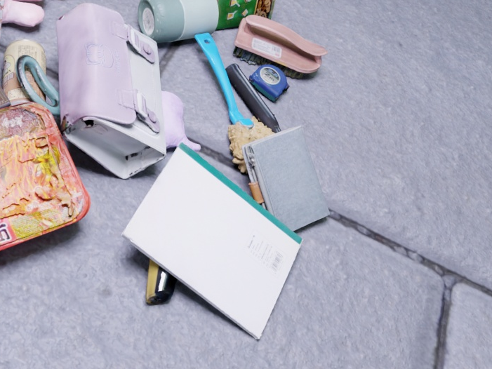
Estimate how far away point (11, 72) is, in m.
0.84
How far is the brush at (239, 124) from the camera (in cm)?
95.2
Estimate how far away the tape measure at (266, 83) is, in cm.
101.6
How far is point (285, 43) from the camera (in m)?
1.00
